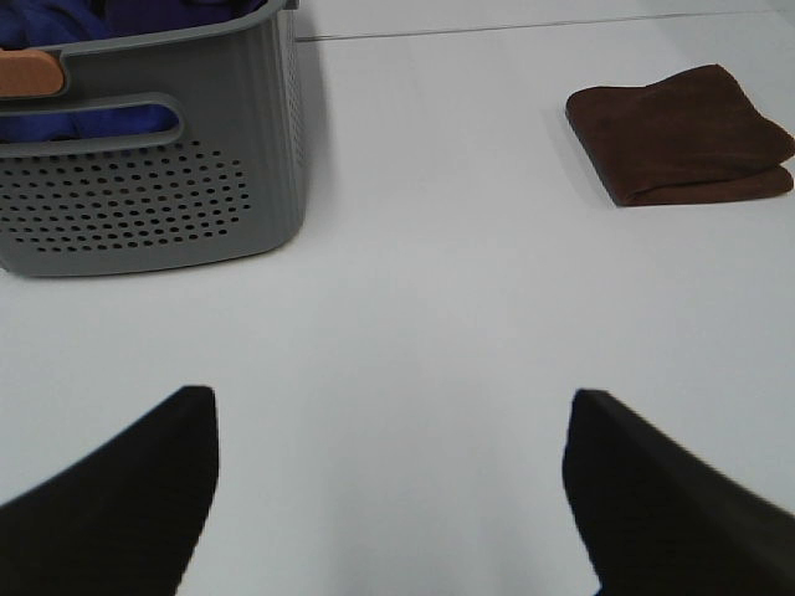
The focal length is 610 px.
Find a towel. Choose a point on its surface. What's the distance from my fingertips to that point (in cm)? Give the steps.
Where the fingertips would meet: pixel (394, 431), depth ≈ 12.1 cm
Towel: pixel (683, 139), depth ≈ 55.6 cm
Ahead = object depth − fingertip depth = 55.6 − 12.1 = 43.5 cm
Right of the fingertips ≈ 26.0 cm
Down from the fingertips ≈ -15.0 cm
Distance = √(ahead² + right² + down²) = √(43.5² + 26.0² + (-15.0)²) = 52.9 cm
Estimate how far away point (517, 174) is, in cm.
54.4
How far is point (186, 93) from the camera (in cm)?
34.5
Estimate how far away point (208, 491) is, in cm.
11.4
